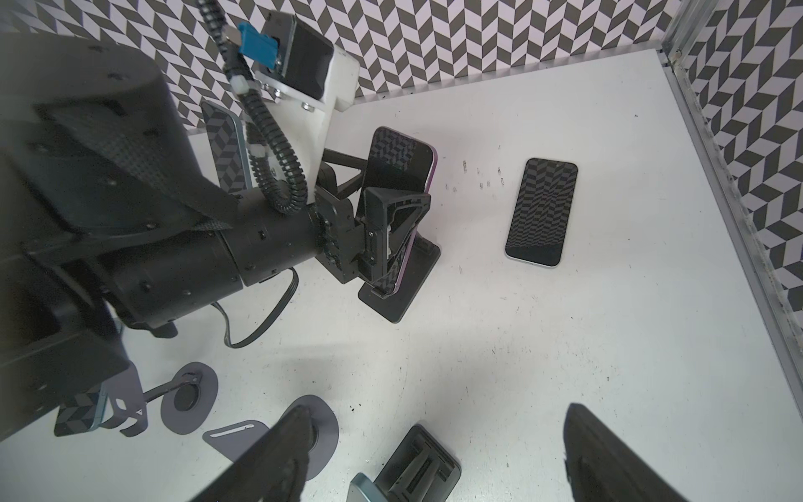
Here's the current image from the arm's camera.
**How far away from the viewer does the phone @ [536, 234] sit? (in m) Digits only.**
0.377

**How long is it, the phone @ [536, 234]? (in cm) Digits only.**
15.2

